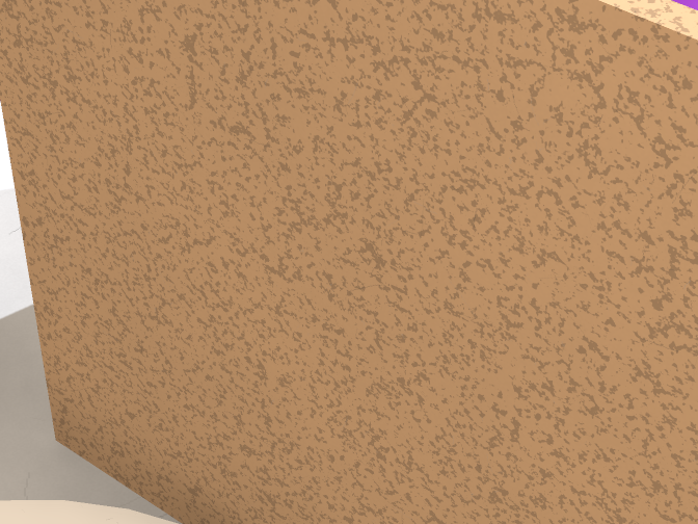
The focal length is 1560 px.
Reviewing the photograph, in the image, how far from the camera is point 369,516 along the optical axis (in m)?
0.38

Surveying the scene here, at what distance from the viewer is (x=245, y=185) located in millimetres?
340

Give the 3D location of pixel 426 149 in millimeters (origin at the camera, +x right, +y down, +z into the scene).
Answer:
(15, -22, 298)

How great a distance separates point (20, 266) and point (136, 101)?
0.631ft

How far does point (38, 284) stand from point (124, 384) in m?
0.04

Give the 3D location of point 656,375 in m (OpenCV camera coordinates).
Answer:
(0.058, 0.021, 0.292)

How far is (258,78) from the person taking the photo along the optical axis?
31.7 centimetres

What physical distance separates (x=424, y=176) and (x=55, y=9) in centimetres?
10.1

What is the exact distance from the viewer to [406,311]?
329mm

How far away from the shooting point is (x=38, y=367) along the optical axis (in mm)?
492

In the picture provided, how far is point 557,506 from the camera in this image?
1.093 feet

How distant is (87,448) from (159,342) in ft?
0.24

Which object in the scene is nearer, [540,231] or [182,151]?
[540,231]

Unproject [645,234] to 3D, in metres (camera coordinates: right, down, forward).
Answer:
(0.052, -0.005, 0.274)

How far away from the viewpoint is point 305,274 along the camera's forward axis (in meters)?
0.34

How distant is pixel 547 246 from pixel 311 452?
114 millimetres

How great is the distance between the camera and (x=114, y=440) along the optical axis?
0.45 metres

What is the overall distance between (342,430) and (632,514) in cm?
7.9

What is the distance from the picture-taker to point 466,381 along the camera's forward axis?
329mm
